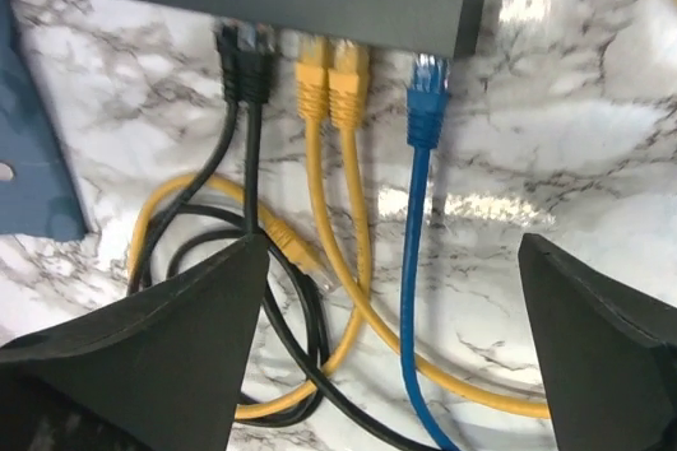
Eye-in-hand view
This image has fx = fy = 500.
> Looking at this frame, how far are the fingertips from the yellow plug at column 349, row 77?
About 7.1 centimeters
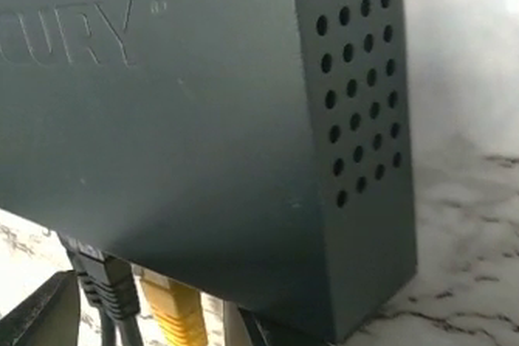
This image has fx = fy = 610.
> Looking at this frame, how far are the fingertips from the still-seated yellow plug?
About 0.8 centimeters
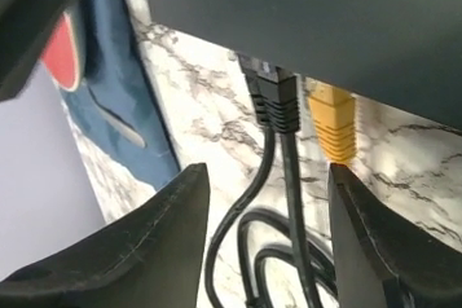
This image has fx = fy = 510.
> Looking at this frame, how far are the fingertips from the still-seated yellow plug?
About 2.8 centimeters
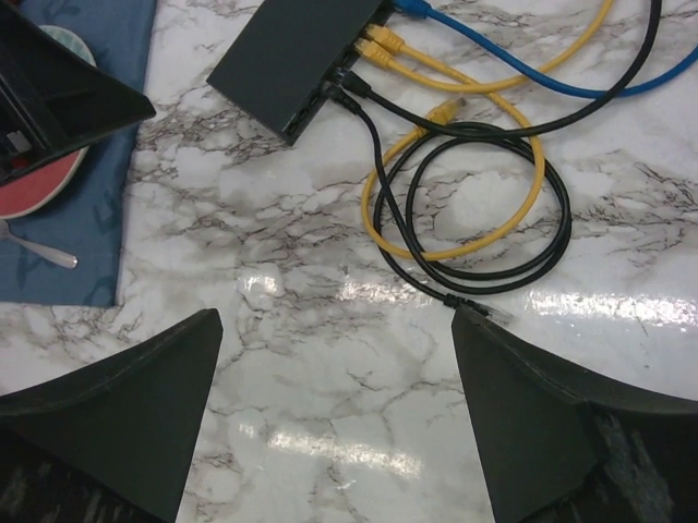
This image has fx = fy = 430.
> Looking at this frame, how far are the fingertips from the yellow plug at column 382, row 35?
About 27.8 centimeters
